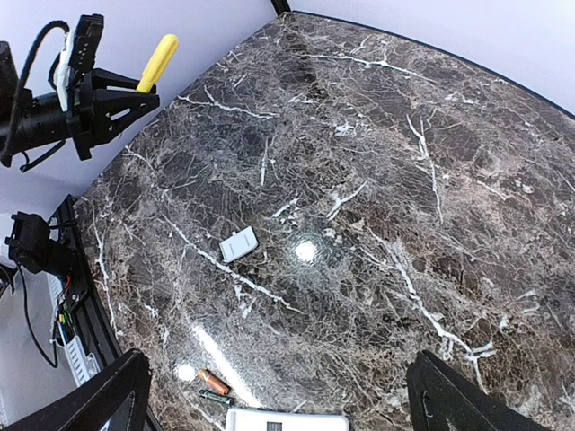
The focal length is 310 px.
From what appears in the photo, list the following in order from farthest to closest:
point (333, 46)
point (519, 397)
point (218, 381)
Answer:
point (333, 46)
point (218, 381)
point (519, 397)

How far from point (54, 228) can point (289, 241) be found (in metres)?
0.513

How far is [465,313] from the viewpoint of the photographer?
0.264 meters

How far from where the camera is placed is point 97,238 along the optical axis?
0.512 meters

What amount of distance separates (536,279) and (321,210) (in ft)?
0.888

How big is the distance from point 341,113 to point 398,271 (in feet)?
0.819

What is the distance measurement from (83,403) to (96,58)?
0.671 meters

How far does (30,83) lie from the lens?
0.436 m

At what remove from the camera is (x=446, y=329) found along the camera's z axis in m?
0.266

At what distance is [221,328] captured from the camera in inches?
13.82

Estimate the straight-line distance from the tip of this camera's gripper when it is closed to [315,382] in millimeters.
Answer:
231

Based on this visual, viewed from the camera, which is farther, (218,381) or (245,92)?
(245,92)

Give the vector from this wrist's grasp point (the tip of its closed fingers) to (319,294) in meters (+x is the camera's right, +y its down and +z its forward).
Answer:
(0.044, 0.034, 0.238)

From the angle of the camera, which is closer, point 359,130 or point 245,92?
point 359,130

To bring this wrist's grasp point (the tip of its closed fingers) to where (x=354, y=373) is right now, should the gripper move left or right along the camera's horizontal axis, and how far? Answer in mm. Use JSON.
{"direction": "right", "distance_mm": 76}

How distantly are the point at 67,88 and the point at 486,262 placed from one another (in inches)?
18.13

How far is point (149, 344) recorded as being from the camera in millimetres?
374

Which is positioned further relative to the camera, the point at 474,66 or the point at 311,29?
the point at 311,29

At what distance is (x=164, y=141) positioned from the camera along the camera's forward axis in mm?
565

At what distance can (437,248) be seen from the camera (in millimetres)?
306

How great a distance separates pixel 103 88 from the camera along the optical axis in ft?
0.933

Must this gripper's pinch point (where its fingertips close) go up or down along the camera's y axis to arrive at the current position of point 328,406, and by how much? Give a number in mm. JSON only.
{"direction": "down", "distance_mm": 142}

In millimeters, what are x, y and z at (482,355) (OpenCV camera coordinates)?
(201, 138, 239)

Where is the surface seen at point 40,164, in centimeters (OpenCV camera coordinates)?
(-54.2, -11.7, 54.9)

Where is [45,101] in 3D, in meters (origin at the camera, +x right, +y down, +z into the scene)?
(-0.241, -0.119, 0.239)

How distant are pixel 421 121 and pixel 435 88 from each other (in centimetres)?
7.6

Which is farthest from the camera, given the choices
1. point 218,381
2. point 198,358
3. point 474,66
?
point 474,66
